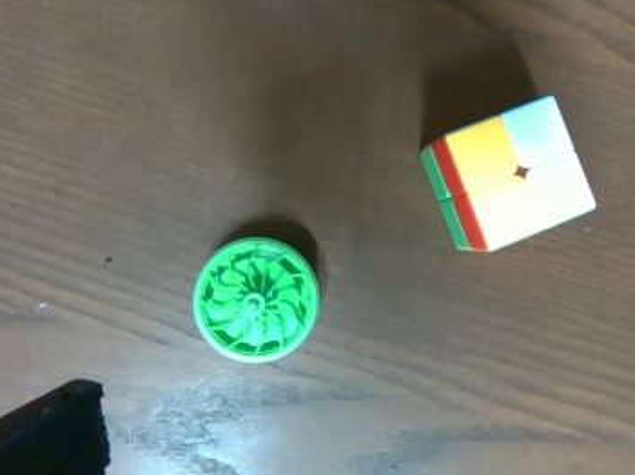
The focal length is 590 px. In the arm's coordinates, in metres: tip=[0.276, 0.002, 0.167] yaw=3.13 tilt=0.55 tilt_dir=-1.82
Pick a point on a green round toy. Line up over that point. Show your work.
Green round toy: pixel (254, 296)
Where the gripper would land: (320, 308)
Offset right in the image: about -0.028 m
Offset up in the image: about 0.008 m
Image right, in the arm's axes = (cos(yaw), sin(yaw)) = (cos(3.13), sin(3.13)) = (-1.000, 0.012)
Image up, in the arm's axes = (-sin(yaw), cos(yaw)) = (-0.012, -1.000)
Move = offset right * image right + offset up * image up = -0.028 * (-1.000, 0.012) + 0.008 * (-0.012, -1.000) = (0.028, -0.008) m
New position = tip + move = (0.276, 0.002) + (0.028, -0.008) = (0.304, -0.006) m
Distance to move = sqrt(0.028^2 + (-0.008)^2) = 0.029 m
Lined up before moving (within 0.02 m)? 0.029 >= 0.02, so no
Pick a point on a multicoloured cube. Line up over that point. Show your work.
Multicoloured cube: pixel (505, 171)
Where the gripper would land: (320, 308)
Offset right in the image: about 0.069 m
Offset up in the image: about 0.058 m
Image right, in the arm's axes = (cos(yaw), sin(yaw)) = (cos(3.13), sin(3.13)) = (-1.000, 0.012)
Image up, in the arm's axes = (-sin(yaw), cos(yaw)) = (-0.012, -1.000)
Move = offset right * image right + offset up * image up = 0.069 * (-1.000, 0.012) + 0.058 * (-0.012, -1.000) = (-0.070, -0.057) m
New position = tip + move = (0.276, 0.002) + (-0.070, -0.057) = (0.206, -0.055) m
Distance to move = sqrt((-0.070)^2 + (-0.057)^2) = 0.090 m
Lined up before moving (within 0.02 m)? 0.090 >= 0.02, so no
